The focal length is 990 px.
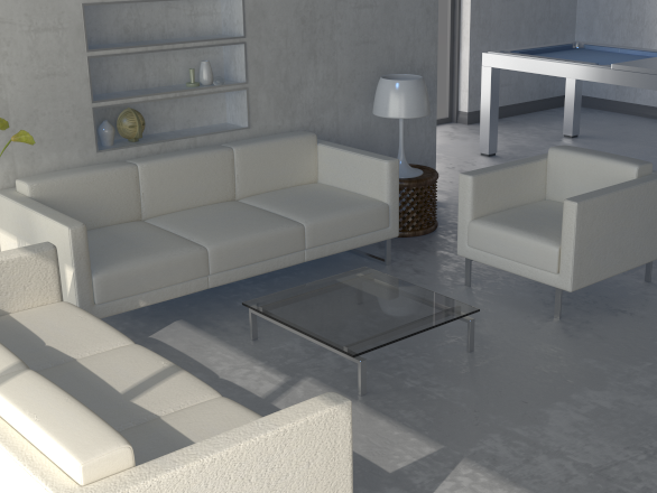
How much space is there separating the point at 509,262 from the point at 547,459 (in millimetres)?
1549

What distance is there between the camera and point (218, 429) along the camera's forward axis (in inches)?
117

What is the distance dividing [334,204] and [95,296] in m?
1.44

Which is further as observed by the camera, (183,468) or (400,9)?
(400,9)

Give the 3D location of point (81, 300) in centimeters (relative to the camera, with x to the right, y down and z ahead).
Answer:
(-106, 23, 434)

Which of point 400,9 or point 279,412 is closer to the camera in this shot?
point 279,412

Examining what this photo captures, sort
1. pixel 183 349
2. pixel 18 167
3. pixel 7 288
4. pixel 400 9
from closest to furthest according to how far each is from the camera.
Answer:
pixel 7 288
pixel 183 349
pixel 18 167
pixel 400 9

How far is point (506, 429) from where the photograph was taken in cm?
368

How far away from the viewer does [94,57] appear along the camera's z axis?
5.01 m

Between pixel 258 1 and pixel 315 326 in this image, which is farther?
pixel 258 1

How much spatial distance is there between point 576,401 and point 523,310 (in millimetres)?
971

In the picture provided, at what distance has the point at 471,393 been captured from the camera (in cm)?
397

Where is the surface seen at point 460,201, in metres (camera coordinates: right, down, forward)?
(0.67, -0.23, 5.04)

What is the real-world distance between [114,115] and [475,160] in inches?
132

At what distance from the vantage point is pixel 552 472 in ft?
11.1

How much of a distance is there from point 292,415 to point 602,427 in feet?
5.19

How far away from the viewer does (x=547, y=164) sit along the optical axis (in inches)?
208

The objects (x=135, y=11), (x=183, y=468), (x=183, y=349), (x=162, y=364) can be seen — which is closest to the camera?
(x=183, y=468)

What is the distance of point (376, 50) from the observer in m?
6.15

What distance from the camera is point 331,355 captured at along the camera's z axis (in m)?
4.36

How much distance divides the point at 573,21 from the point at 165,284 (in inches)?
261

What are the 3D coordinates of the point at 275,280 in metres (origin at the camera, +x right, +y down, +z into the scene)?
(-0.28, 0.18, 5.29)

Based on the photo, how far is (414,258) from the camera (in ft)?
18.3
